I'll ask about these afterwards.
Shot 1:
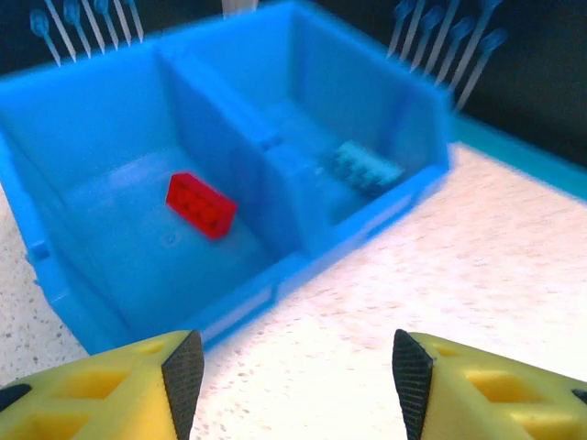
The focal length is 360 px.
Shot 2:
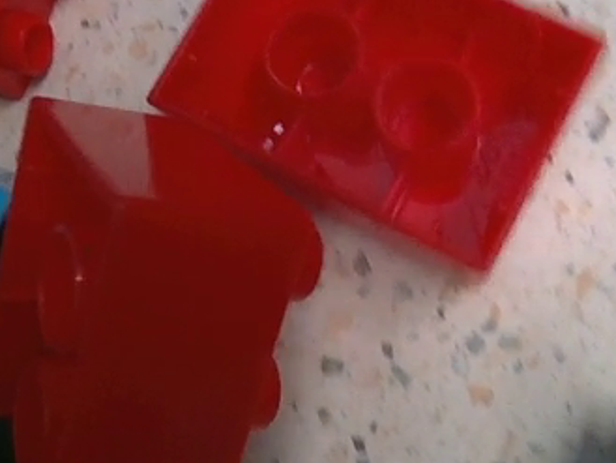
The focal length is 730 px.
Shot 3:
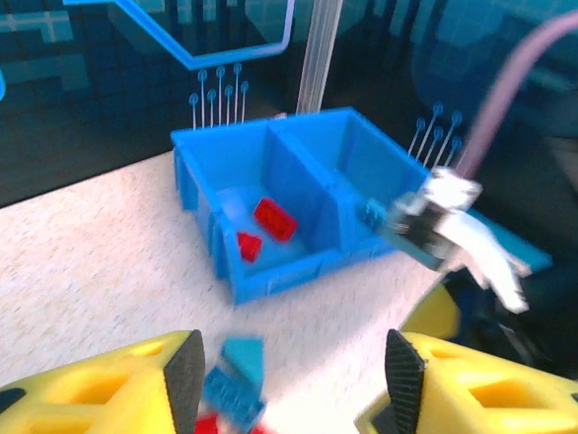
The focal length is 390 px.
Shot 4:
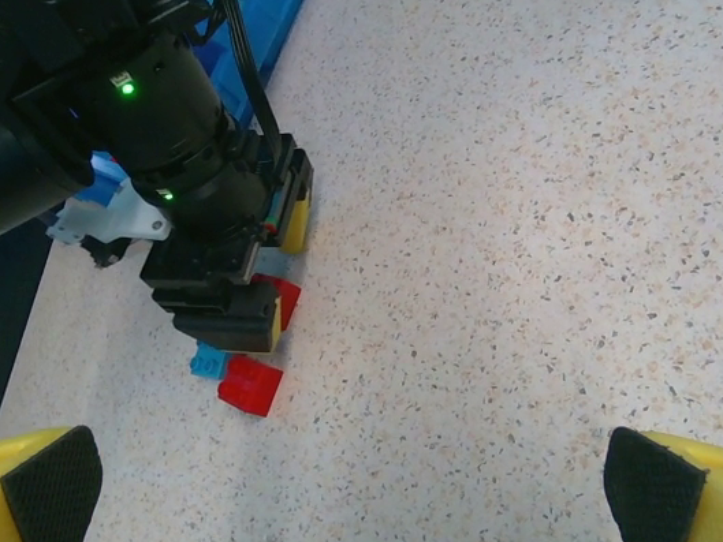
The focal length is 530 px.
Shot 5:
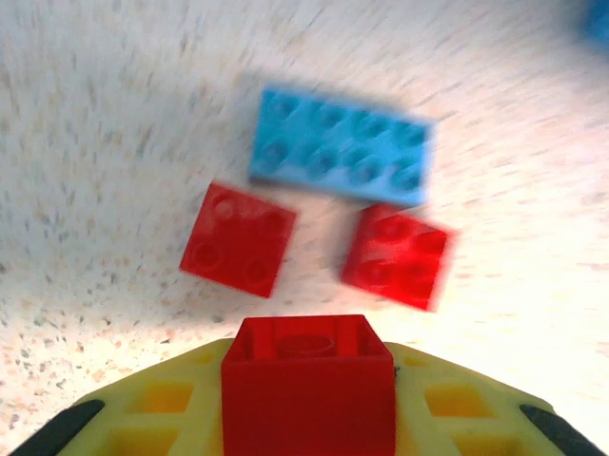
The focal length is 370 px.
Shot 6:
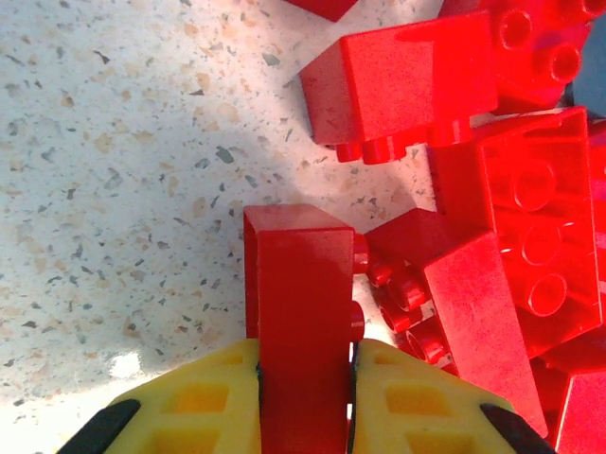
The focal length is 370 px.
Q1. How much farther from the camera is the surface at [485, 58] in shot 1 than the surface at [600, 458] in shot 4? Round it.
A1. 17 cm.

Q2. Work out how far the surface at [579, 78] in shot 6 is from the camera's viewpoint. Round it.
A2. ~11 cm.

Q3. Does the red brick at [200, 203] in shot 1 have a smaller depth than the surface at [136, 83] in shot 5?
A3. No.

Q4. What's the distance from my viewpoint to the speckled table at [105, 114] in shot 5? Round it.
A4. ~13 cm.

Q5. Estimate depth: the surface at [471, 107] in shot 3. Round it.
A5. ~61 cm.

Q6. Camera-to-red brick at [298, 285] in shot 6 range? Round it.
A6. ~7 cm.

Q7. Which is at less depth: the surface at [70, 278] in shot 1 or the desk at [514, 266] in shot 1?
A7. The surface at [70, 278] in shot 1.

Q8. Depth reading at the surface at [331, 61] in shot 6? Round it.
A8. ~7 cm.

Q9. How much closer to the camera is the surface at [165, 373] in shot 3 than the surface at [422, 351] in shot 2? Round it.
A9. 4 cm.

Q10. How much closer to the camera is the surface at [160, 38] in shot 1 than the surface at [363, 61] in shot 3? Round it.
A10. 41 cm.

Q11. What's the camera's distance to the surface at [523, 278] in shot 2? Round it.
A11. ~10 cm.

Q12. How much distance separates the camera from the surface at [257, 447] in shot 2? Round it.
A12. ~11 cm.

